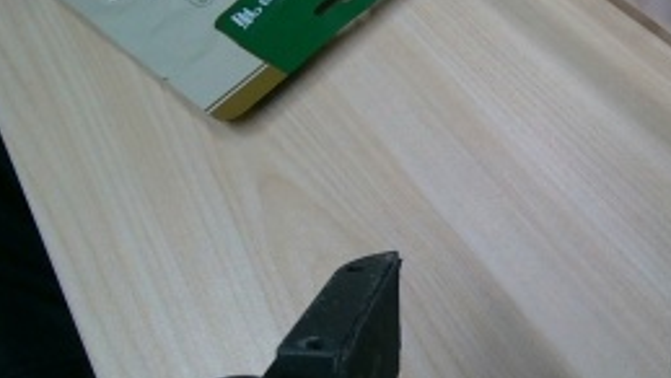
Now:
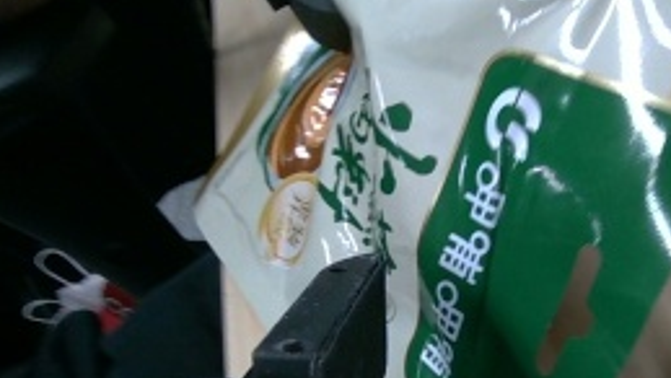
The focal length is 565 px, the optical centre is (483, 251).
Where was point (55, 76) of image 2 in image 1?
out of view
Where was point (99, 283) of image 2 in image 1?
out of view
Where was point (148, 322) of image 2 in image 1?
out of view
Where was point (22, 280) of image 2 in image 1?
out of view
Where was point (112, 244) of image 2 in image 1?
out of view
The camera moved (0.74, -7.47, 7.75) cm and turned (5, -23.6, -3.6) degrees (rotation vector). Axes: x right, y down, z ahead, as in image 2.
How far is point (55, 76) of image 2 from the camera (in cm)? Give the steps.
Match in image 1: out of view, so can't triangulate
Depth by eye ~ 27.6 cm
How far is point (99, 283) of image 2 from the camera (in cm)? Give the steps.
Match in image 1: out of view, so can't triangulate
Depth by eye ~ 100.2 cm
